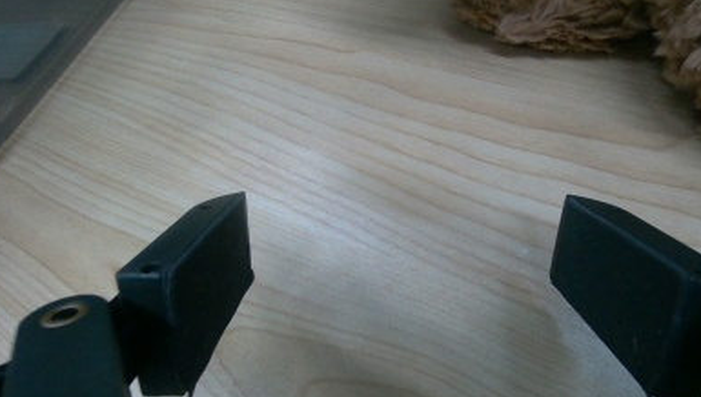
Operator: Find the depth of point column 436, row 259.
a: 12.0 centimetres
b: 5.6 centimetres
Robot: a
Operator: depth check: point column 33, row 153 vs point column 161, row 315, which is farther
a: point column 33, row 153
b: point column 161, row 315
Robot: a
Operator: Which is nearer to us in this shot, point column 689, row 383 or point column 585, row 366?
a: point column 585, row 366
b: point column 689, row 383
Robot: b
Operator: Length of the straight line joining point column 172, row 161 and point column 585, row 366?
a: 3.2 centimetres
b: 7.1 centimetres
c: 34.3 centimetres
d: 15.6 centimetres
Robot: d
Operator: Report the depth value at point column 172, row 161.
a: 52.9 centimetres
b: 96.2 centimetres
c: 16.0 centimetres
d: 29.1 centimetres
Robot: c
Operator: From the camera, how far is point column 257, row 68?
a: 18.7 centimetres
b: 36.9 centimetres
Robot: a
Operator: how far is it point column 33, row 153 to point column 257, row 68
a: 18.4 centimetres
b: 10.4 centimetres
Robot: b
